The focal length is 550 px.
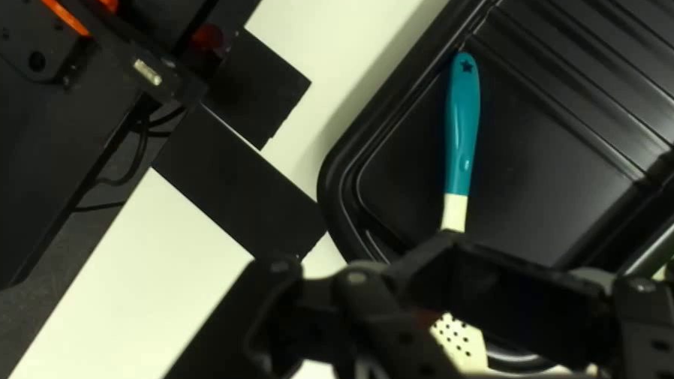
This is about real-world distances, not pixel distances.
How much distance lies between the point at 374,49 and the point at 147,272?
0.193 metres

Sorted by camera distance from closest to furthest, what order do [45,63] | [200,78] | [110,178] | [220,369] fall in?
[220,369], [200,78], [45,63], [110,178]

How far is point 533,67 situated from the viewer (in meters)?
0.276

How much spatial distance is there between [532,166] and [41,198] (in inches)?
11.52

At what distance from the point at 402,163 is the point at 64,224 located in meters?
0.225

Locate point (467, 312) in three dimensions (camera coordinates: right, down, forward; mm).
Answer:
(25, 23, 105)

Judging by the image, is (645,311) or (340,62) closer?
(645,311)

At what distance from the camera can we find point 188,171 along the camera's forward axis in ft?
1.074

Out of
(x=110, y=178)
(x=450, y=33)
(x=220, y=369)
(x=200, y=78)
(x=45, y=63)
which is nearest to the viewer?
(x=220, y=369)

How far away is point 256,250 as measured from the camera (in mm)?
326

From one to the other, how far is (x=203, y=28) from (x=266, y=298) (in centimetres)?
23.8

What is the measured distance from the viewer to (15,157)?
345 millimetres

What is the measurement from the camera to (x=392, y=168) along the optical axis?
29.8 cm

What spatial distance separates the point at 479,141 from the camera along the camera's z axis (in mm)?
287

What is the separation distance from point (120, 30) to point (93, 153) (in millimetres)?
89

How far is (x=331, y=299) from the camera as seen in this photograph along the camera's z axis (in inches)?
4.65

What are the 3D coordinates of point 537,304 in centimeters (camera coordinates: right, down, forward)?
(4.3, 2.4, 11.7)

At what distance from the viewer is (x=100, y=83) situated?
1.069 feet

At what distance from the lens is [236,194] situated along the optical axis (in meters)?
0.323

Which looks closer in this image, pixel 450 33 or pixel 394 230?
pixel 450 33

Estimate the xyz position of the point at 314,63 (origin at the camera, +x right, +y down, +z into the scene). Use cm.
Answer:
(-1.3, -7.0, 30.3)

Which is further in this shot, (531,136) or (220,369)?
(531,136)

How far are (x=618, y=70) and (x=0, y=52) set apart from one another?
34.0cm
